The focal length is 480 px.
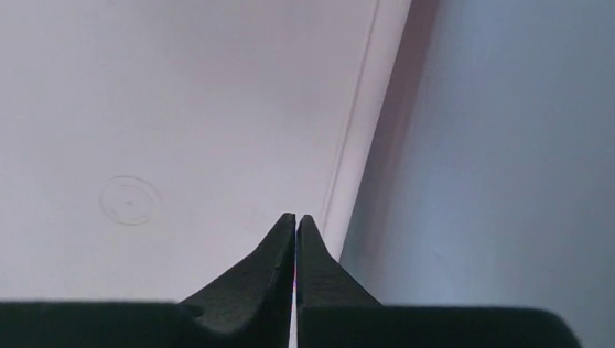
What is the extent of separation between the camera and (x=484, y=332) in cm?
3.3

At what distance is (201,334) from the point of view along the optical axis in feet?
0.141

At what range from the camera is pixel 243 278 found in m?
0.093

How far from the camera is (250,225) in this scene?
24.9 centimetres

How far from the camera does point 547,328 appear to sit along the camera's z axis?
33 mm

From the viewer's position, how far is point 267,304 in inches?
3.21

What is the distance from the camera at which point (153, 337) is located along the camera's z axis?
0.034 meters

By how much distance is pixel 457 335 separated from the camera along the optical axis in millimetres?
33
